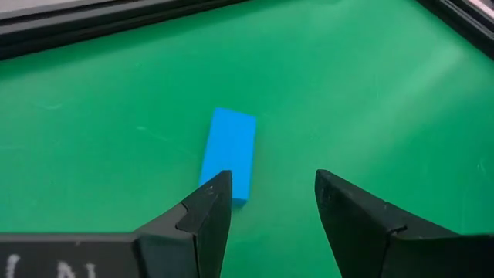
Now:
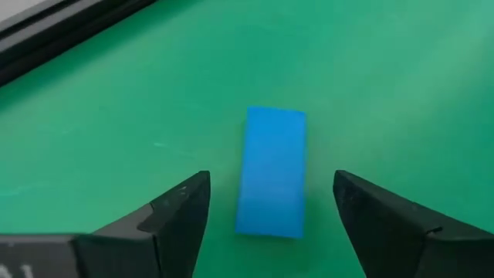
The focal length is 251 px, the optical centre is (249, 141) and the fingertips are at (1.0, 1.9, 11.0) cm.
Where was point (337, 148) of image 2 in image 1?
[278, 149]
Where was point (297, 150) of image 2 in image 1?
[249, 142]
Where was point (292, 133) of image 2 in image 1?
[247, 130]
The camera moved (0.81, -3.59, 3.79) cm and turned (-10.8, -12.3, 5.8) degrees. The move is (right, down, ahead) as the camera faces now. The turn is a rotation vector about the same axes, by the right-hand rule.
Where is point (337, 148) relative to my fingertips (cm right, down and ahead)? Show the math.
In image 1: (278, 149)
Lens distortion: small
Corrected for the turn = (278, 149) rotated by (10.8, 12.3, -5.8) degrees = (334, 94)
Disparity in y = 94 - 148 = -54 px
Pixels from centre = 94 - 141 = -47 px
Depth = (focal length × move down - pixels from centre × move ahead) / disparity = (251 × (-3.59) - (-47) × 3.79) / (-54) = (-901.09 - (-178.13)) / (-54) = -722.96 / (-54) = 13.4 cm
Right of the camera = (x - centre x) × depth / focal length = (337 - 249) × 13.4 / 251 = 4.7 cm
Down from the camera = (y - centre y) × depth / focal length = (148 - 141) × 13.4 / 251 = 0.4 cm
Offset = (right, down, depth) - fingertips = (4.7, 0.4, 13.4) - (1.0, 1.9, 11.0) = (3.7, -1.5, 2.4) cm
Between the fingers? no
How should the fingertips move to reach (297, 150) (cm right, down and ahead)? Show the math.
In image 1: (249, 142)
Lens distortion: small
Corrected for the turn = (249, 142) rotated by (10.8, 12.3, -5.8) degrees = (302, 91)
Disparity in y = 91 - 150 = -59 px
Pixels from centre = 91 - 141 = -50 px
Depth = (focal length × move down - pixels from centre × move ahead) / disparity = (251 × (-3.59) - (-50) × 3.79) / (-59) = (-901.09 - (-189.5)) / (-59) = -711.59 / (-59) = 12.1 cm
Right of the camera = (x - centre x) × depth / focal length = (297 - 249) × 12.1 / 251 = 2.3 cm
Down from the camera = (y - centre y) × depth / focal length = (150 - 141) × 12.1 / 251 = 0.4 cm
Offset = (right, down, depth) - fingertips = (2.3, 0.4, 12.1) - (1.0, 1.9, 11.0) = (1.3, -1.5, 1.1) cm
Between the fingers? no
